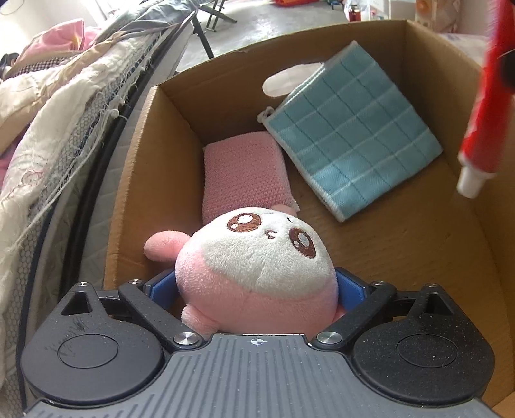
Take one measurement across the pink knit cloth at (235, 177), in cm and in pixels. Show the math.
Real size ≈ 7.3 cm
Edges: (204, 181), (287, 172)
Apparent size = √((287 − 204)² + (181 − 172)²) = 83 px
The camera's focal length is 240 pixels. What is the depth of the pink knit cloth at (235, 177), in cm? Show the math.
Depth = focal length × real size / apparent size = 240 × 7.3 / 83 = 21.1 cm
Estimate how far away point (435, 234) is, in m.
0.16
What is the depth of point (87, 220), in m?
0.36
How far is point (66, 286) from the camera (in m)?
0.29
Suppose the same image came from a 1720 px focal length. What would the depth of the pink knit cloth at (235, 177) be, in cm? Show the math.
Depth = focal length × real size / apparent size = 1720 × 7.3 / 83 = 151.3 cm
